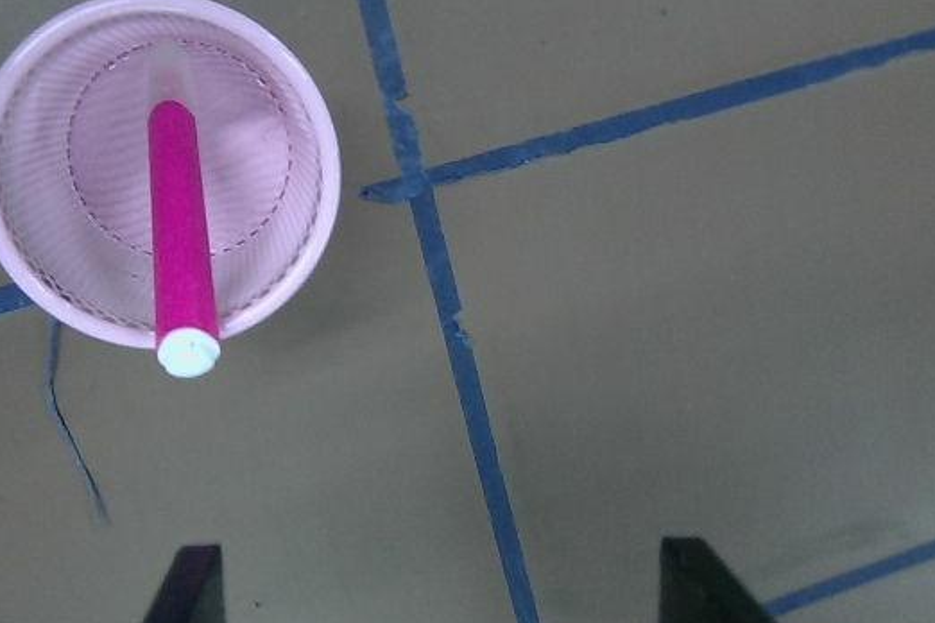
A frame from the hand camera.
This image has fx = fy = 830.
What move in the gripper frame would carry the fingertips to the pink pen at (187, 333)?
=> Left 58 mm / up 37 mm / forward 46 mm.
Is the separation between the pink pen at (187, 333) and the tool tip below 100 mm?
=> Yes.
